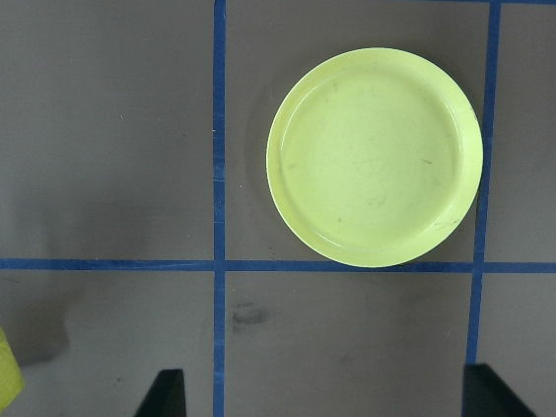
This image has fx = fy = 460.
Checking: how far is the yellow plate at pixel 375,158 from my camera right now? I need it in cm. 40.1 centimetres
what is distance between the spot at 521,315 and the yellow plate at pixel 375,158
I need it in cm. 20.7 centimetres
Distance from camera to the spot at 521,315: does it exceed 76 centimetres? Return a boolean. false
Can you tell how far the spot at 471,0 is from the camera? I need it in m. 0.387 metres
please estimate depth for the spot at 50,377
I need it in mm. 427 millimetres
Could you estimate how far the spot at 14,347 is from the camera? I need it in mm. 422 millimetres
